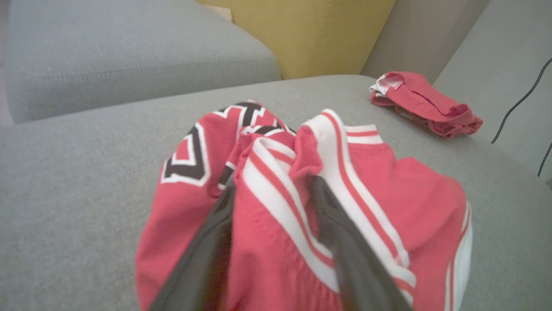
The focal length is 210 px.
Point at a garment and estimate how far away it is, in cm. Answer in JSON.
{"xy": [403, 91], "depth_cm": 31.5}
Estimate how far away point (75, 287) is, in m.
0.098
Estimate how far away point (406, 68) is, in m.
0.671
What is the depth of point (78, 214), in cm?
12.3
